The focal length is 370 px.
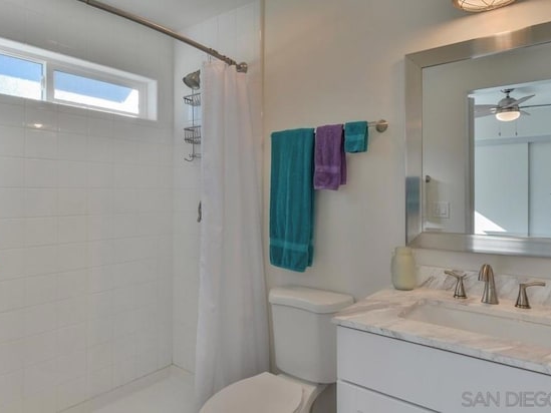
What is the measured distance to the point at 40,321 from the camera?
2.05m

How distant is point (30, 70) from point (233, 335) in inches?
71.9

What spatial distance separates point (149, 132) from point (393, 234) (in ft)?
5.78

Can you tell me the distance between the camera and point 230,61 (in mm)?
2051

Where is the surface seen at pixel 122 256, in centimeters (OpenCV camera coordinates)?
(-97, 32, 241)

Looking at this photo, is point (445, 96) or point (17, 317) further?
point (17, 317)

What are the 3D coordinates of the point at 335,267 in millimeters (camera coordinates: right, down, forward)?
(304, 305, 1848)

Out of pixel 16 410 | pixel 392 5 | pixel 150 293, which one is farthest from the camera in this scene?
pixel 150 293

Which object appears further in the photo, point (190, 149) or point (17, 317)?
point (190, 149)

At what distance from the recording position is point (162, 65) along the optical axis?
2623mm

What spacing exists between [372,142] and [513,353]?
1.05 meters

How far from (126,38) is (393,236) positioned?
2.07 meters

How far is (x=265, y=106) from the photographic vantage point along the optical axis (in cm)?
215

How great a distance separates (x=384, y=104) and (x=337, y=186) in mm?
432

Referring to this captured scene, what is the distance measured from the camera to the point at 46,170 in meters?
2.07

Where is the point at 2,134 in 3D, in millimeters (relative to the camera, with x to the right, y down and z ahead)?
(-1359, -358, 1914)

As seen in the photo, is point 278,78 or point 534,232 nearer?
point 534,232

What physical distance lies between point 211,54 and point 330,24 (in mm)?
661

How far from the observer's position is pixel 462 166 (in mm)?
1488

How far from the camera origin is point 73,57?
2.19 m

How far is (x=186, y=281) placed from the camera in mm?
2605

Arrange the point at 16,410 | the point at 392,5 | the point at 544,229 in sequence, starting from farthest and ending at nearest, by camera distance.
the point at 16,410
the point at 392,5
the point at 544,229

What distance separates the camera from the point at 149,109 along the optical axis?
2.63 m
